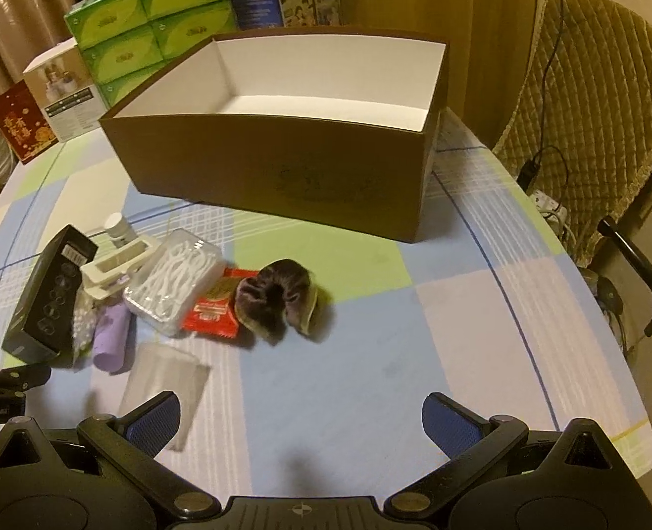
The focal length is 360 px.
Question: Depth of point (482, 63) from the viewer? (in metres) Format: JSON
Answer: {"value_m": 0.787}

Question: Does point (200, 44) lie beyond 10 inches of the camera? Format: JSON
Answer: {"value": true}

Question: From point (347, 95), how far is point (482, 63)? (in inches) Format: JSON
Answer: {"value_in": 21.8}

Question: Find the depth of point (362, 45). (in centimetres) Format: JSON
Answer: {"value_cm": 41.3}

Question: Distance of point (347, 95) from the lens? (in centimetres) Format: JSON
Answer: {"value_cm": 48.6}

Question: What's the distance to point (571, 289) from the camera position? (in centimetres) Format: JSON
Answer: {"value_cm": 28.0}

